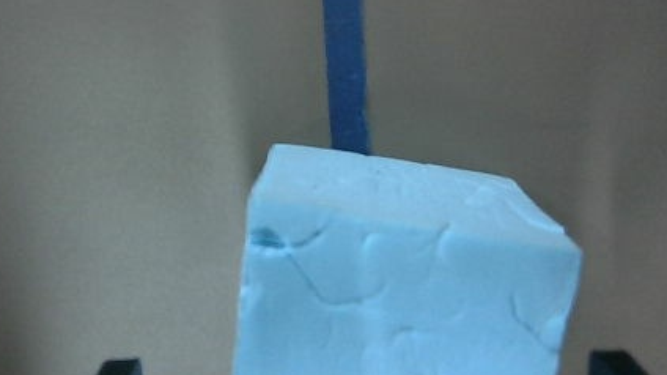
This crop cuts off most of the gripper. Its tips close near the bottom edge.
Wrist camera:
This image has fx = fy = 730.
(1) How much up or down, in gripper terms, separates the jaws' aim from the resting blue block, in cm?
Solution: Moving 2.9cm up aligns it.
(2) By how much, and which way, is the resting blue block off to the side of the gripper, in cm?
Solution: 0.6cm right.
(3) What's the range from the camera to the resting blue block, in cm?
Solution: Its depth is about 13.0cm.
